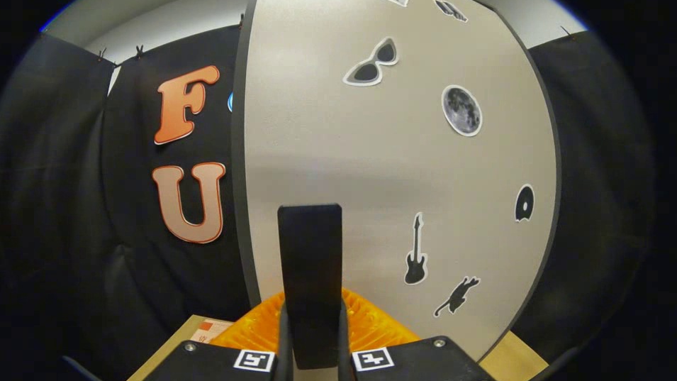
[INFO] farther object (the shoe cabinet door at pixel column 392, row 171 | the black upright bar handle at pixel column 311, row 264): The shoe cabinet door
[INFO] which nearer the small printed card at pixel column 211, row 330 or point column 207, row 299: The small printed card at pixel column 211, row 330
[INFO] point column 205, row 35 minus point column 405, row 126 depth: 44.3 cm
